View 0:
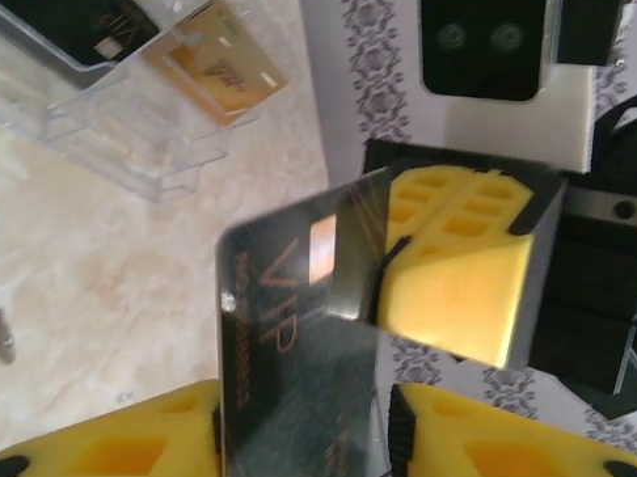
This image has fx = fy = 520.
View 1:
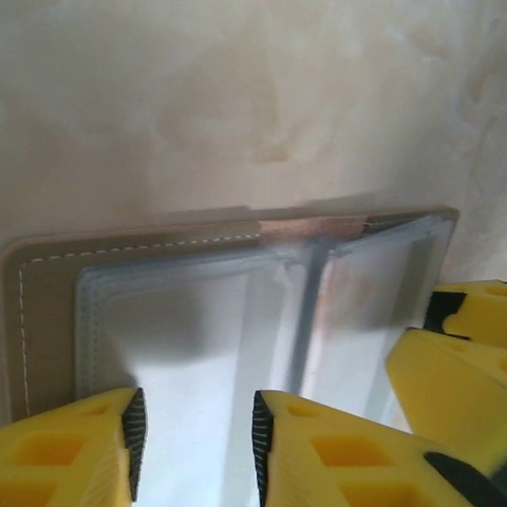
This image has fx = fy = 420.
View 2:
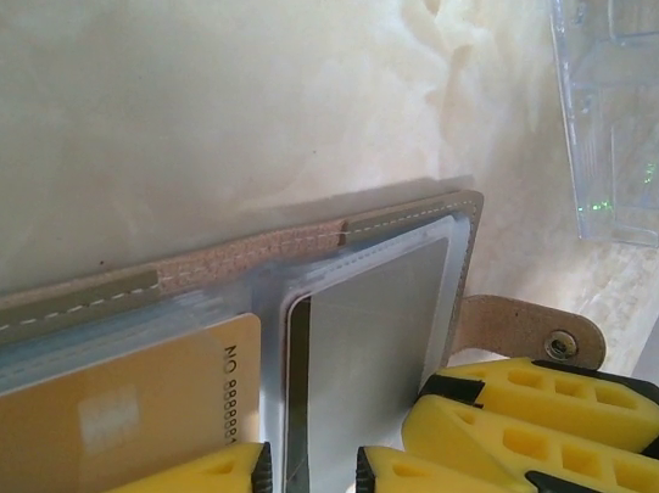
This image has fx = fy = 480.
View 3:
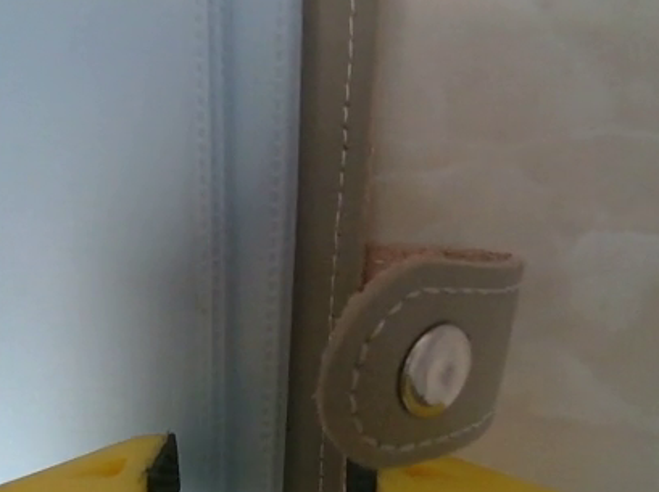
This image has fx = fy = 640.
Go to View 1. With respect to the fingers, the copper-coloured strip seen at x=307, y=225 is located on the right.
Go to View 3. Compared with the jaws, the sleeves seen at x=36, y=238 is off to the left.
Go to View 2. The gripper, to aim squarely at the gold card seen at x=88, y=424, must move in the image up.
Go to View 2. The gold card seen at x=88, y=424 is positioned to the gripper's left.
